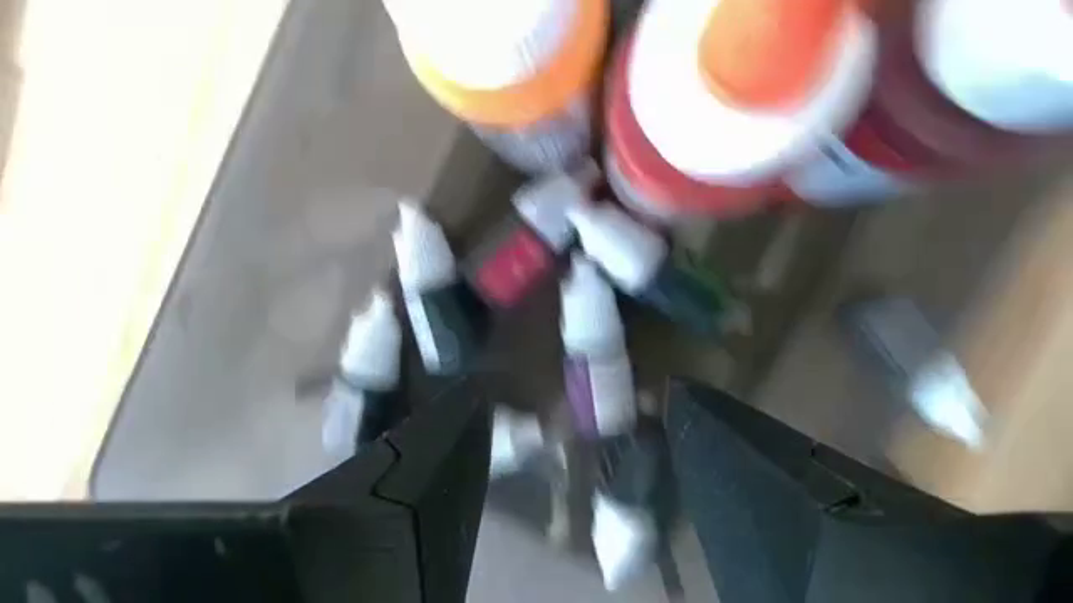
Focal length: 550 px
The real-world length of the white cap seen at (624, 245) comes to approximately 2.6 centimeters.
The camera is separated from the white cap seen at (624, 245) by 14.3 centimeters.
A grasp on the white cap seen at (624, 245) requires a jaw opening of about 1.5 centimeters.
